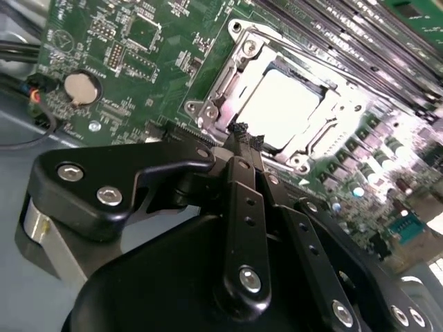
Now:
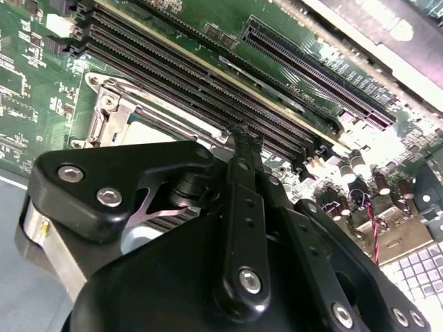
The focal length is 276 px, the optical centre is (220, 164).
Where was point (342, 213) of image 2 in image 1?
out of view
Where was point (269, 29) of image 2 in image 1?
out of view
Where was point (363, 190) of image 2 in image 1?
out of view
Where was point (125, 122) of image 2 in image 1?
[261, 72]
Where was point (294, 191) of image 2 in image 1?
[402, 150]
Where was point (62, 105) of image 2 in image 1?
[190, 59]
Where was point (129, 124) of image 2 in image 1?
[264, 75]
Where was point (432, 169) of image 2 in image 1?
out of view
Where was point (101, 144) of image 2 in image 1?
[224, 102]
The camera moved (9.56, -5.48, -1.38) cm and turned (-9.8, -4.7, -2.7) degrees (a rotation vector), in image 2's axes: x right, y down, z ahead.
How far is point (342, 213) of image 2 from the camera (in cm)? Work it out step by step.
Match in image 1: out of view, so can't triangulate
Depth by eye ~ 18.6 cm
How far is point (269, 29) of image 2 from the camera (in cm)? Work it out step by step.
Match in image 1: out of view, so can't triangulate
Depth by eye ~ 12.5 cm
